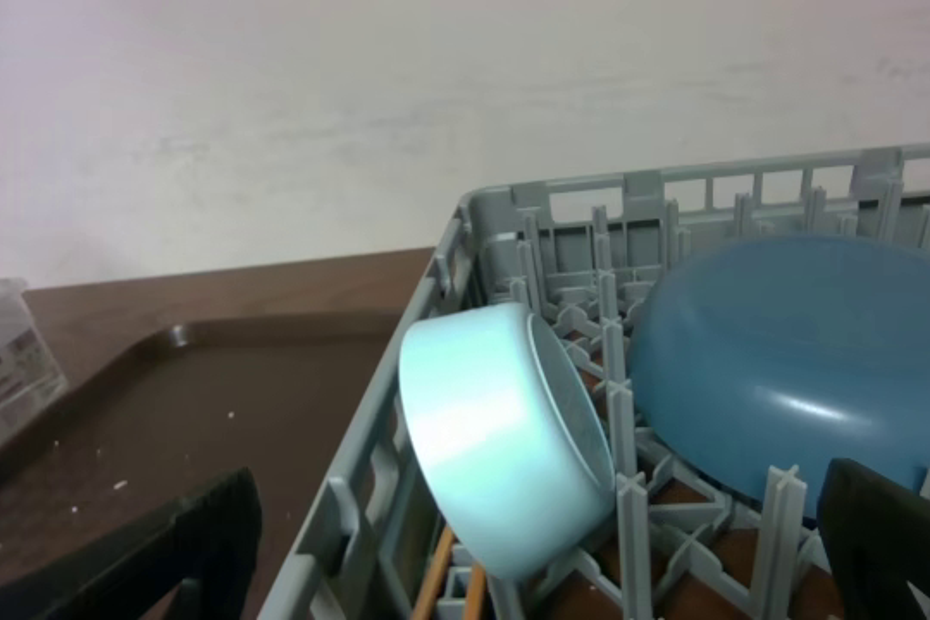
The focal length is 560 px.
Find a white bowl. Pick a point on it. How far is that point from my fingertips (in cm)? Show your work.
Where the fingertips would meet: pixel (534, 512), depth ≈ 9.5 cm
White bowl: pixel (508, 438), depth ≈ 19.0 cm
Forward = object depth − fingertip depth = 19.0 − 9.5 = 9.5 cm
Right of the fingertips ≈ -0.9 cm
Down from the fingertips ≈ 1.0 cm
Distance = √(forward² + right² + down²) = √(9.5² + (-0.9)² + 1.0²) = 9.6 cm
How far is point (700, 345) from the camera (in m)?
0.252
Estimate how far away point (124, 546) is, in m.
0.066
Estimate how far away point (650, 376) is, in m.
0.266
